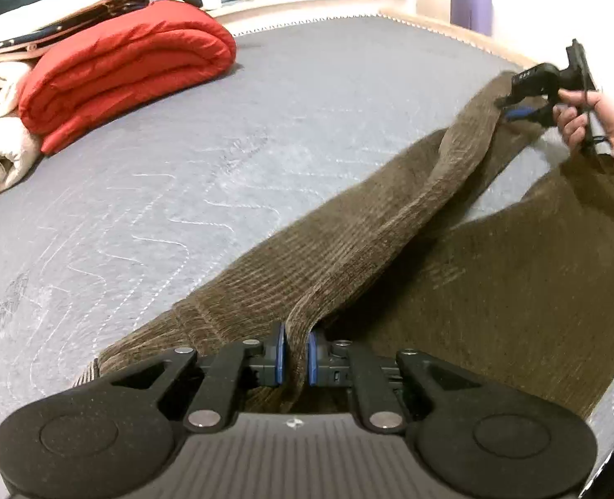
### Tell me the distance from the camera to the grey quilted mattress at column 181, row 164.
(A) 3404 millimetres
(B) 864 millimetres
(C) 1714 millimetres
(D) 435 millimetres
(D) 435 millimetres

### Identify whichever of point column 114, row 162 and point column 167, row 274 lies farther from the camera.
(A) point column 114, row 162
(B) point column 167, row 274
(A) point column 114, row 162

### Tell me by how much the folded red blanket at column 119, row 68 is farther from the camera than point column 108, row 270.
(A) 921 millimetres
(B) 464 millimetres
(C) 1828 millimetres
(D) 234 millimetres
(D) 234 millimetres

